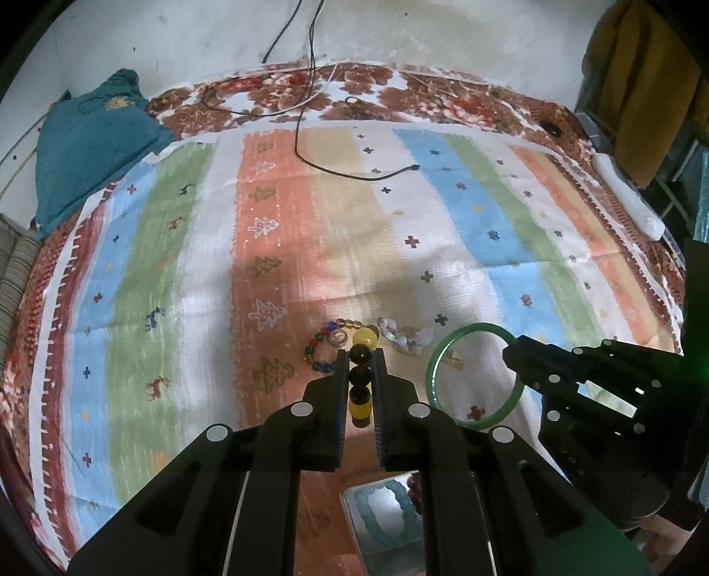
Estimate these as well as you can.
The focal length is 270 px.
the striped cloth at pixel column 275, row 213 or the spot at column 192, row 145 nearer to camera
striped cloth at pixel column 275, row 213
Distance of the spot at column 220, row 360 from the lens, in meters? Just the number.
0.240
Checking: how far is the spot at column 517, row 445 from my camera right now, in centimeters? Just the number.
5.4
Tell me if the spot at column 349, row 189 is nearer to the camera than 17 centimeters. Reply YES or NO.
NO
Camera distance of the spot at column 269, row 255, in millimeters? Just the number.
314
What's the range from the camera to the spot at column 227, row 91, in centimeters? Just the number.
53.3
